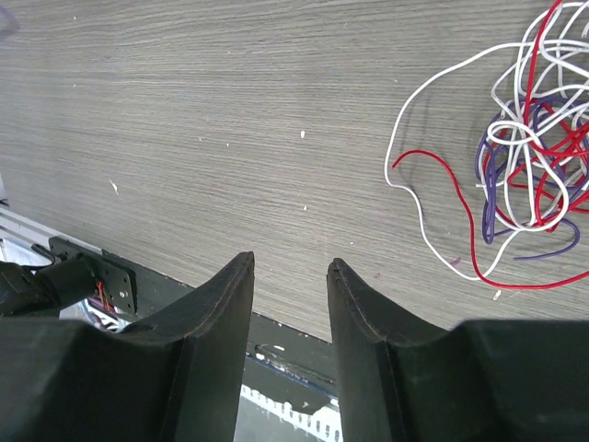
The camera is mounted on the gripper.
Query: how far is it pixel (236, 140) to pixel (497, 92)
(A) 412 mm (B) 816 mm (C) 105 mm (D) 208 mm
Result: D
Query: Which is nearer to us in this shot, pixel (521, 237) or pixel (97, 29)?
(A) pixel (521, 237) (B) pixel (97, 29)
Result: A
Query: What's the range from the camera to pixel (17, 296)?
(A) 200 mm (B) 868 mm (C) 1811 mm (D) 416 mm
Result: D
